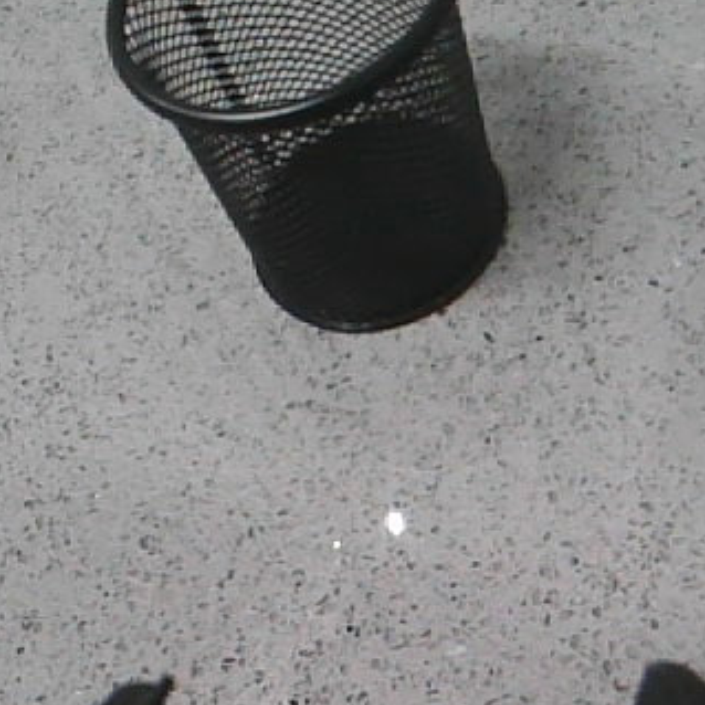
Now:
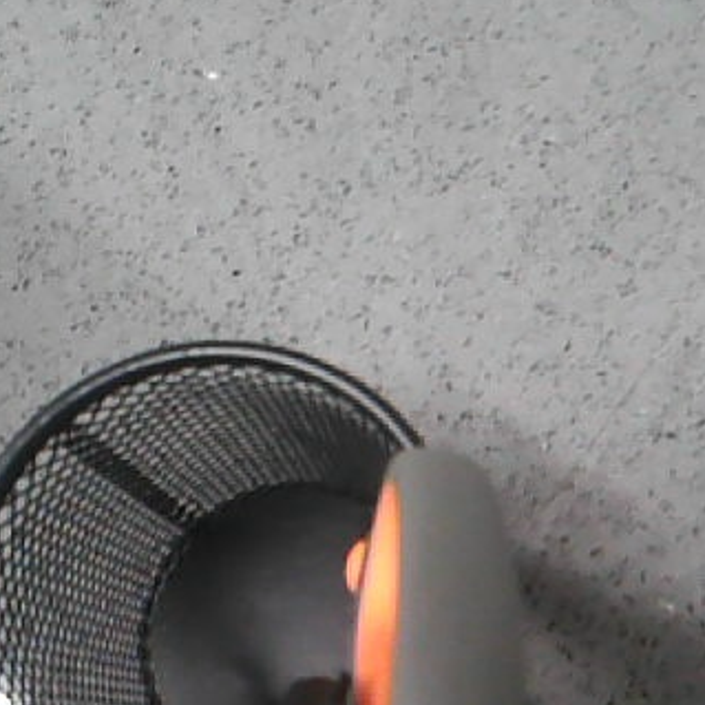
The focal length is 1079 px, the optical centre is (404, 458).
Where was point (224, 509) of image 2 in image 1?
[291, 150]
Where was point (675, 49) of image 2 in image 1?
out of view
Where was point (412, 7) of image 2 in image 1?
out of view
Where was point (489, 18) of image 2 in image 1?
out of view
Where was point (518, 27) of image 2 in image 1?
out of view
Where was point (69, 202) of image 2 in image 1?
hidden
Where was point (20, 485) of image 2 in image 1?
out of view
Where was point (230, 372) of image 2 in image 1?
out of view
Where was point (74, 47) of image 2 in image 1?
out of view
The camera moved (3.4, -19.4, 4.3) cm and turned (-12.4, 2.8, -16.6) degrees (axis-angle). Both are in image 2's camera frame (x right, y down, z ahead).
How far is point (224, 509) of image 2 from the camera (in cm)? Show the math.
Match in image 1: (291, 150)
Lens distortion: small
With the camera's turn undone = (291, 150) rotated by (12.4, -2.8, 16.6) degrees = (363, -153)
Disparity in y = -153 - 509 = -662 px
Pixels from centre = -153 - 458 = -611 px
Depth = (focal length * move down - pixels from centre * move ahead) / disparity = (1079 * (-19.4) - (-611) * 4.3) / (-662) = (-20932.6 - (-2627.3)) / (-662) = -18305.3 / (-662) = 27.7 cm
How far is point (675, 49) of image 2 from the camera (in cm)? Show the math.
Match in image 1: out of view, so can't triangulate
Estimated depth: about 31.3 cm
